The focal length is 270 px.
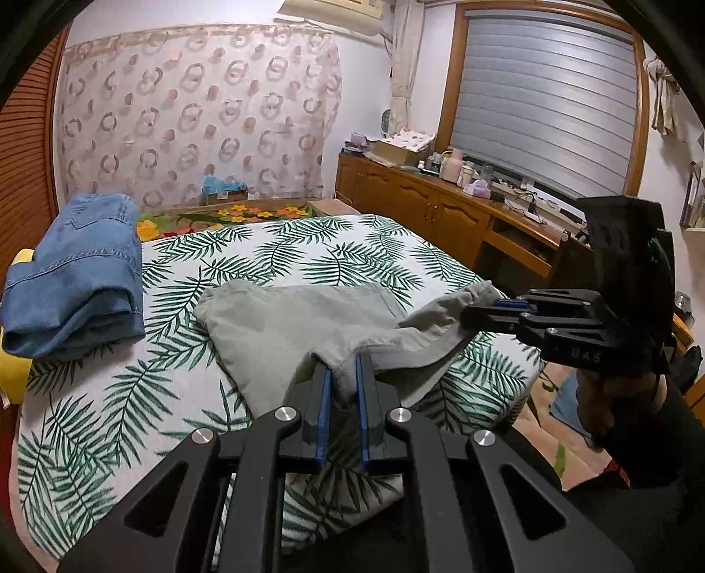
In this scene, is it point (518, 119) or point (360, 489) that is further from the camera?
point (518, 119)

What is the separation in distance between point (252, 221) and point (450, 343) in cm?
118.4

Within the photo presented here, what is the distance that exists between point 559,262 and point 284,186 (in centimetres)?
190.1

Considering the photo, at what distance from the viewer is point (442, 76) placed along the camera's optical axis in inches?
56.38

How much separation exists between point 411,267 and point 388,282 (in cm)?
7.3

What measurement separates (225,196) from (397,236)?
154.2 cm

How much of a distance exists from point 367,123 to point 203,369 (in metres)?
2.390

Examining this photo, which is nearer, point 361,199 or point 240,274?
point 240,274

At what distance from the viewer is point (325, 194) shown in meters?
2.214

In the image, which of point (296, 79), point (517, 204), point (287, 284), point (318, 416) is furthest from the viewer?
point (296, 79)

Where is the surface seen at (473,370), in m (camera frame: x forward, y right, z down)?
(0.251, 0.130, 0.074)

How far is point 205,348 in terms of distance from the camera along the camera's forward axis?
8.76 inches

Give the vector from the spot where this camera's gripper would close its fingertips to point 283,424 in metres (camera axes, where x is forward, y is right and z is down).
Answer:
(-0.064, -0.016, 0.000)

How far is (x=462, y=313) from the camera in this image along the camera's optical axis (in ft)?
0.507

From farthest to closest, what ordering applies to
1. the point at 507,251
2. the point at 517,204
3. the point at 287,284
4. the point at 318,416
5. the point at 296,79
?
the point at 296,79, the point at 517,204, the point at 507,251, the point at 287,284, the point at 318,416

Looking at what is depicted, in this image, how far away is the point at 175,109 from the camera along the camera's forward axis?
4.065 feet

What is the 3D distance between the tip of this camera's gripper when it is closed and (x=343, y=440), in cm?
7.9

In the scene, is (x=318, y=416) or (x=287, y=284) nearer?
(x=318, y=416)

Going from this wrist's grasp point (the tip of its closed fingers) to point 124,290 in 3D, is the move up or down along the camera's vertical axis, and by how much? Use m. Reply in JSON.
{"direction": "up", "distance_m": 0.040}

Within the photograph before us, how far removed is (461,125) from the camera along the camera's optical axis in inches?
60.63

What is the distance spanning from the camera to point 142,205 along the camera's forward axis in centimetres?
147.7

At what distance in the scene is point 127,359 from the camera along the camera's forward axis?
0.621 feet

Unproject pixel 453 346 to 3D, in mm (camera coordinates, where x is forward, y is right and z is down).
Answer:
(145, 61, 28)

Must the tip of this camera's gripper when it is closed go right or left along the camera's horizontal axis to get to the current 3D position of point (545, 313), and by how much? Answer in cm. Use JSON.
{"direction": "right", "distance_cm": 13.2}

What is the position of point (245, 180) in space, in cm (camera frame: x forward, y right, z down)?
(181.8, -74.8, -86.6)

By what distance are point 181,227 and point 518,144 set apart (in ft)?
6.244

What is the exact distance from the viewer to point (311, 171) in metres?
2.017
